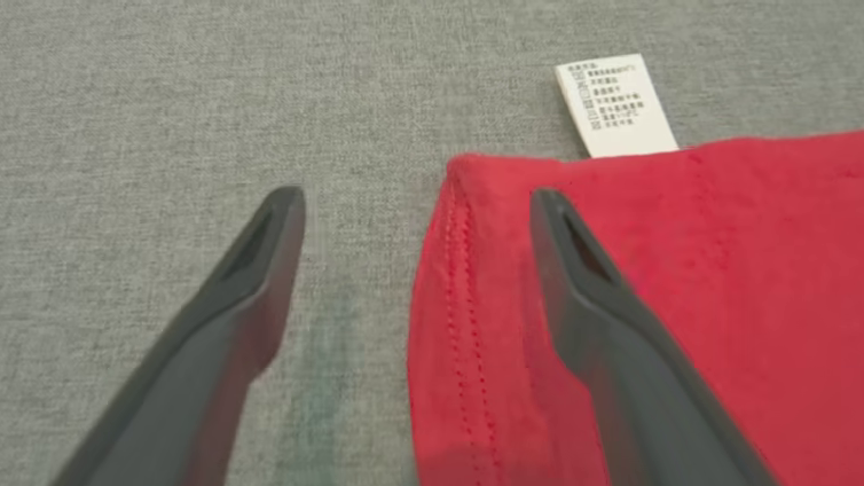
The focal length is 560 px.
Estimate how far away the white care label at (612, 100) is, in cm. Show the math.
Physical size ≈ 3.0 cm
Opposite edges: (596, 59), (634, 154)
Apparent size = √((634 − 596)² + (154 − 59)²) = 102 px
Depth = focal length × physical size ÷ apparent size = 560 × 3.0 ÷ 102 = 16.5 cm
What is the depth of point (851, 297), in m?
0.13
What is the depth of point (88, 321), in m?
0.14
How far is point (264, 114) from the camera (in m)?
0.16
